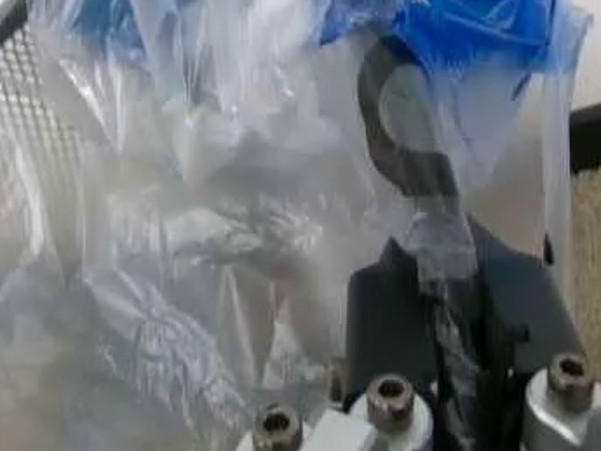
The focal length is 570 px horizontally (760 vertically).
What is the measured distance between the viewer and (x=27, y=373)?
20.4 centimetres

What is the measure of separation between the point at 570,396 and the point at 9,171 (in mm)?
179

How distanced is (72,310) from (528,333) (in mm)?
157

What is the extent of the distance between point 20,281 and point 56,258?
0.048 ft

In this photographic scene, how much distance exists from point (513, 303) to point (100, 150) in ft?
0.45

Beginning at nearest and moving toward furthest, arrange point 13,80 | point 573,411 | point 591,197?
point 573,411
point 13,80
point 591,197

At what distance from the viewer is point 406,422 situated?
3.22 inches

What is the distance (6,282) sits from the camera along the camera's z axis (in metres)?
0.20

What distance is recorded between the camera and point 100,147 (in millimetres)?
186

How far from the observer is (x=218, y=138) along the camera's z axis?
0.15 m

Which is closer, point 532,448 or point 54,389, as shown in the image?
point 532,448

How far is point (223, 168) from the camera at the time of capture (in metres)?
0.16

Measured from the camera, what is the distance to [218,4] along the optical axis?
0.13 metres

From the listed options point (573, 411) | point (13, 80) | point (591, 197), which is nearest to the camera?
point (573, 411)

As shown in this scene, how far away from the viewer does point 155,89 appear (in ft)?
0.52

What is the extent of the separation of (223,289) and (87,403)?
61 mm

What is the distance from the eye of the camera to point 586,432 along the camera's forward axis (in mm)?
78

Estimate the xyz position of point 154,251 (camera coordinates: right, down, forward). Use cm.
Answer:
(-4.5, 0.6, 18.5)

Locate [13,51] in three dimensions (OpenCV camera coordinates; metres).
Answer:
(-0.086, -0.039, 0.183)

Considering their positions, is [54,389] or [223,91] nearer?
[223,91]

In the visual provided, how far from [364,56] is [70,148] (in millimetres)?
124

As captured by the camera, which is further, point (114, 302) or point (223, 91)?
point (114, 302)

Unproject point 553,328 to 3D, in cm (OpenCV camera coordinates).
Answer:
(4.3, 1.3, 9.1)
